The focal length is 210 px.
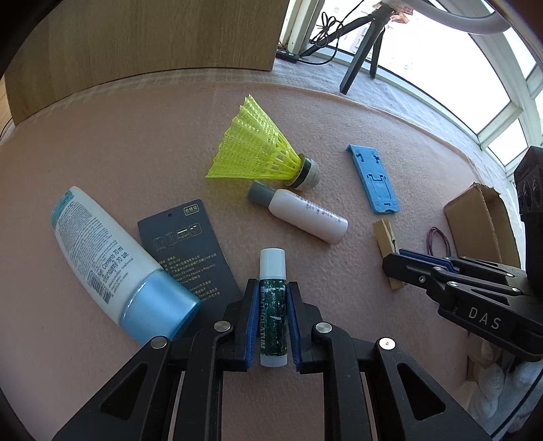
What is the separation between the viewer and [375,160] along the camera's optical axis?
19.1 centimetres

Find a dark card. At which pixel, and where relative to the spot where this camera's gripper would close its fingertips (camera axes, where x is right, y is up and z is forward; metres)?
(190, 247), offset (-0.052, 0.025, -0.004)

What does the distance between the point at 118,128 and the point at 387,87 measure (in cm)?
51.1

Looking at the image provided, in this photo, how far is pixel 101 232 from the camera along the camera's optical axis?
92 mm

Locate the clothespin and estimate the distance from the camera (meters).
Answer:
(383,233), 0.154 meters

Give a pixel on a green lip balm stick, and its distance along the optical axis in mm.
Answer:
(271, 305), 109 mm

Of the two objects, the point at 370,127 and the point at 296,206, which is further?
the point at 370,127

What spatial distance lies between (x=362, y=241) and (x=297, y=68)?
0.294 m

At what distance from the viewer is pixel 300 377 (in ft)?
0.365

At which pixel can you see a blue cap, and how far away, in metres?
(160,306), 0.086 metres

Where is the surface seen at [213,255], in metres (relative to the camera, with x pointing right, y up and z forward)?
(-0.037, -0.015, 0.128)

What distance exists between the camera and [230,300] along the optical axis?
120 mm

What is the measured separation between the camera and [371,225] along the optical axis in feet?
0.547

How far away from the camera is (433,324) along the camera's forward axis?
145mm

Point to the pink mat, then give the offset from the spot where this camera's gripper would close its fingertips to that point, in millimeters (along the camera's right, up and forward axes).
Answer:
[135,152], offset (-120, 104, 14)

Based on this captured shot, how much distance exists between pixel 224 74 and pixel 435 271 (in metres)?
0.308

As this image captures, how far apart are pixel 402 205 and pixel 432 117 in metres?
0.426

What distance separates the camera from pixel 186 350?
6.6cm

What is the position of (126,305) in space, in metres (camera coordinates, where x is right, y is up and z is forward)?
(-0.073, -0.037, 0.081)

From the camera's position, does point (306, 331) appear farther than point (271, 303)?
No

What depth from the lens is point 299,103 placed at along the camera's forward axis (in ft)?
0.694

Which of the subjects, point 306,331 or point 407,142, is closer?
point 306,331
